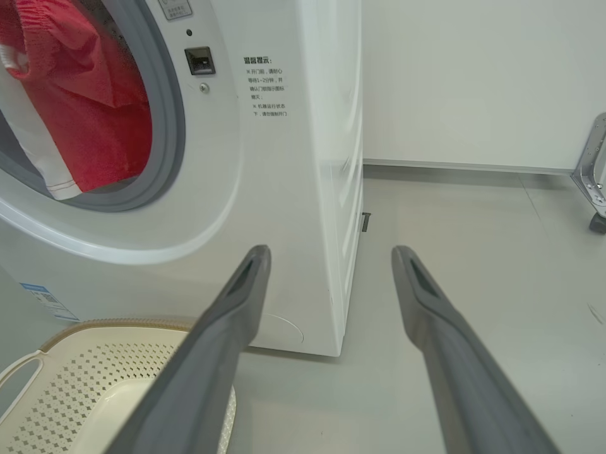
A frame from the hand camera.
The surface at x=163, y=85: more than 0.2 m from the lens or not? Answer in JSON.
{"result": true}
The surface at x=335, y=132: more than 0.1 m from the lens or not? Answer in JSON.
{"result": true}
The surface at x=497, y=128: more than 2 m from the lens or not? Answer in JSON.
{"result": false}
